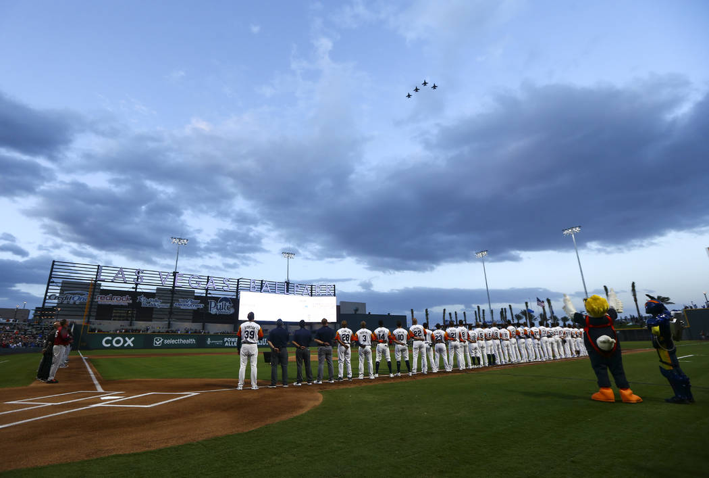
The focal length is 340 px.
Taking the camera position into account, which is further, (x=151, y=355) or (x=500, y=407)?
(x=151, y=355)

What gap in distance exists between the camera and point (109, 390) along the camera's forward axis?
1016 cm

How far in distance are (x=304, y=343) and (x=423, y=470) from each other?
856cm

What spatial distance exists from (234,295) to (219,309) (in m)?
3.44

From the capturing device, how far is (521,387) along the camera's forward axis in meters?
8.87

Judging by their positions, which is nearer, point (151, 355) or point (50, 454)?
point (50, 454)

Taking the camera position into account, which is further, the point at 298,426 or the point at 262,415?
the point at 262,415

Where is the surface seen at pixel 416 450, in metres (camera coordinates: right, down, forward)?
(0.77, 2.62, 4.19)

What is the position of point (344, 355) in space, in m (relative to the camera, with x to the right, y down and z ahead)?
(-0.36, 4.25, 12.38)

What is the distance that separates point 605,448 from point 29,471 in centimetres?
663

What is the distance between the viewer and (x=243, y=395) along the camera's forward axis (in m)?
8.91

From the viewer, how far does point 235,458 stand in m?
4.07

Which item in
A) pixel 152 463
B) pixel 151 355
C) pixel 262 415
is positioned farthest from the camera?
pixel 151 355

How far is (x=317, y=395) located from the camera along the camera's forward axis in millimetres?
8812

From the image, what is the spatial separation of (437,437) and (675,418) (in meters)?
3.92

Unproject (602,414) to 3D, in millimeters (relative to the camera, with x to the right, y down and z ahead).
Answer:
(4174, 2953, 5691)

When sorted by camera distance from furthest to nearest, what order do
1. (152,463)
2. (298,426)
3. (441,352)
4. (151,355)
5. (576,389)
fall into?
1. (151,355)
2. (441,352)
3. (576,389)
4. (298,426)
5. (152,463)

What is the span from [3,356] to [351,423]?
3704cm

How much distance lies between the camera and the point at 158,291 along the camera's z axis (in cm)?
5697

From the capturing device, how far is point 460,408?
643 cm

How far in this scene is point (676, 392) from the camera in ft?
21.2

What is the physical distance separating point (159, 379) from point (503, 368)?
14668 mm

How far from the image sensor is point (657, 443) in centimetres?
414
